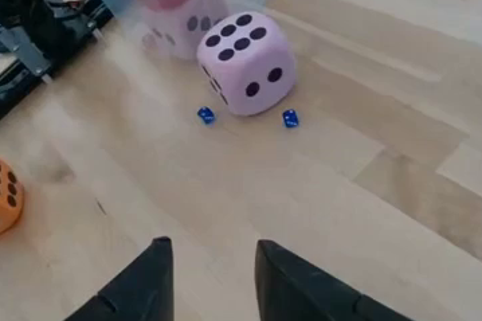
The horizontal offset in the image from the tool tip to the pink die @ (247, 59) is 5.8 cm right.
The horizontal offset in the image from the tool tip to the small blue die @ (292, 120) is 10.8 cm right.
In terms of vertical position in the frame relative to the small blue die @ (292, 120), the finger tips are further down.
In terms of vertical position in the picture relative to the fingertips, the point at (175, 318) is further down.
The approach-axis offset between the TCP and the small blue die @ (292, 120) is 35.2 cm.
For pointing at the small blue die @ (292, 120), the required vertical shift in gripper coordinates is down.
